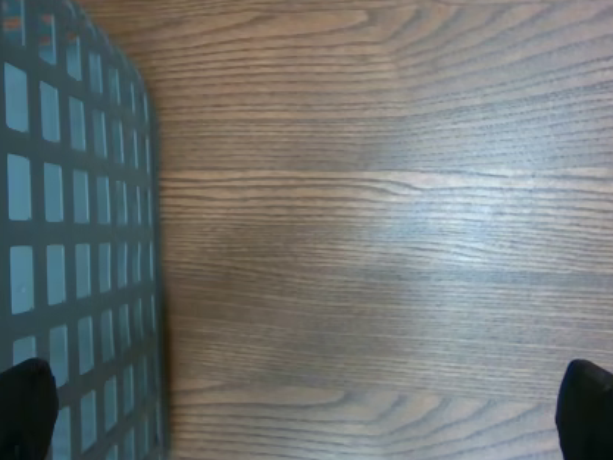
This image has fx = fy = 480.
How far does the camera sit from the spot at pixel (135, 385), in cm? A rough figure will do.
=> about 31 cm
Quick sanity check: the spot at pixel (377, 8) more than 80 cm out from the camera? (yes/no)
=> no
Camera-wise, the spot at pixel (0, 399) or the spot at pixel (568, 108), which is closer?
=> the spot at pixel (0, 399)
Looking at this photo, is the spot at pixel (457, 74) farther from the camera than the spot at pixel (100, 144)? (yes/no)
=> yes
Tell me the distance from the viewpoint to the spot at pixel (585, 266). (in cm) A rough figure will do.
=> about 33 cm
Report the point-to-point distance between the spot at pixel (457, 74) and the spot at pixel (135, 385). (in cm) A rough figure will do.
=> about 31 cm
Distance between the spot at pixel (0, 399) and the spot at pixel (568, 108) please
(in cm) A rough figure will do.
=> about 37 cm
